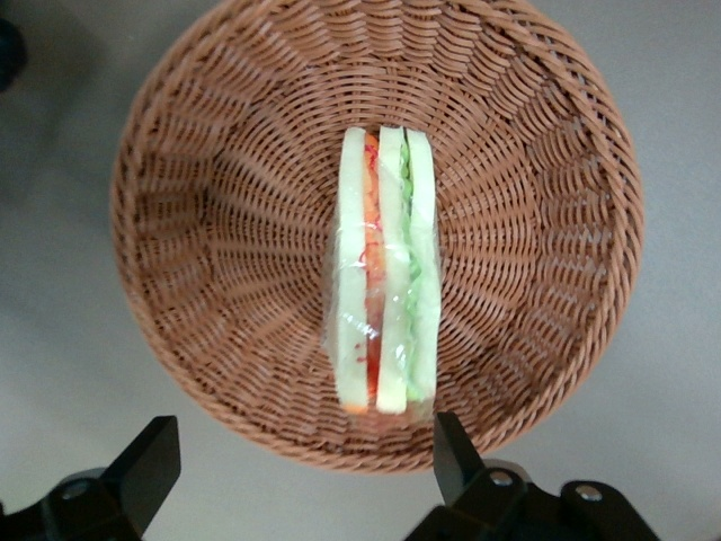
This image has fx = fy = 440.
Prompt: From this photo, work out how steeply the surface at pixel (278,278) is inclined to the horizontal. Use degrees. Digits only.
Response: 2

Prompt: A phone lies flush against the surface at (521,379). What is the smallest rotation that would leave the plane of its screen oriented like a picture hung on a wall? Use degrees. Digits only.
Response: 24

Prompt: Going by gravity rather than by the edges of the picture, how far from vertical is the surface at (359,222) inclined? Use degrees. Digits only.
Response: 49

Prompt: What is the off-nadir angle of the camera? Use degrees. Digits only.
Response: 18

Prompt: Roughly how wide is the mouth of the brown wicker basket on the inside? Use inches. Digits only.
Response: 10.8

